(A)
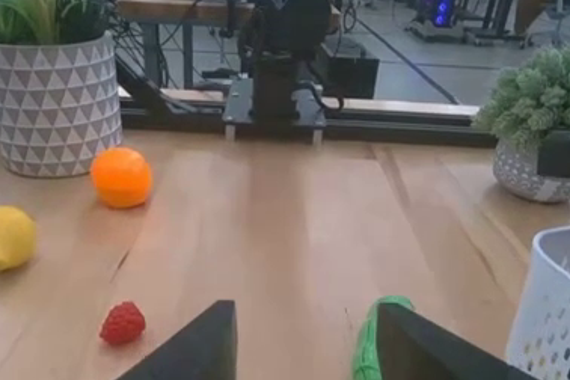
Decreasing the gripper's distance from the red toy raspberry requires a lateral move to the left.
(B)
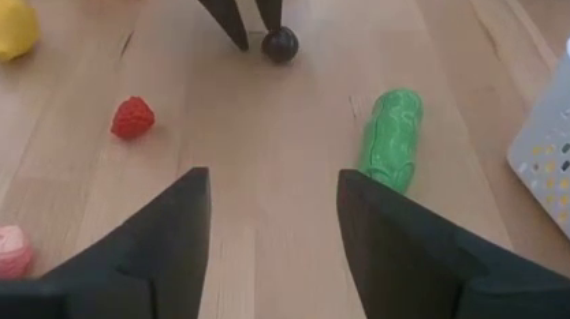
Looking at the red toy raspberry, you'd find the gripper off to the right in this shot.
